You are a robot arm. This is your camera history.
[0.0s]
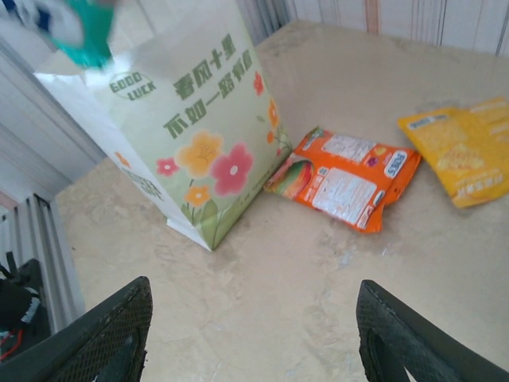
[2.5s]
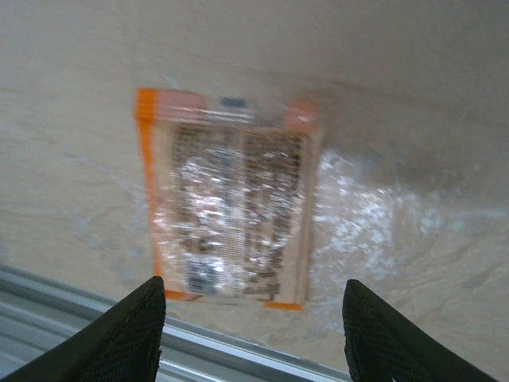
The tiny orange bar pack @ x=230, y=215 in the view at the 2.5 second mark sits 0.13 m from the camera.
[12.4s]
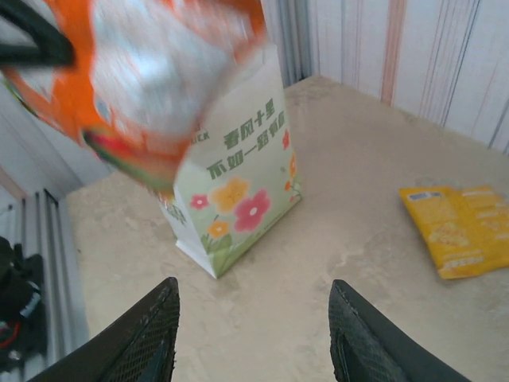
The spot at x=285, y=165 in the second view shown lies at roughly 0.12 m from the camera.
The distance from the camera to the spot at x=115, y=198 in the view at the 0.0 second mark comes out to 0.58 m.
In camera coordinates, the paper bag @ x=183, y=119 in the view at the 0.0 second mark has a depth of 0.31 m.
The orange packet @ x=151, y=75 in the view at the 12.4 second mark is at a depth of 0.14 m.
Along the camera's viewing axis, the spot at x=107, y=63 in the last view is 0.14 m out.
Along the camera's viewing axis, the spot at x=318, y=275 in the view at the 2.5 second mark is 0.15 m out.
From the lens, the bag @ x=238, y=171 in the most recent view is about 0.37 m away.
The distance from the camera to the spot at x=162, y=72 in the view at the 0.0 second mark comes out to 0.28 m.
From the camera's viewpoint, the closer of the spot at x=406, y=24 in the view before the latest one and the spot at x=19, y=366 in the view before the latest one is the spot at x=406, y=24 in the view before the latest one.
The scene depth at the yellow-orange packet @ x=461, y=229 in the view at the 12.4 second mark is 0.41 m.
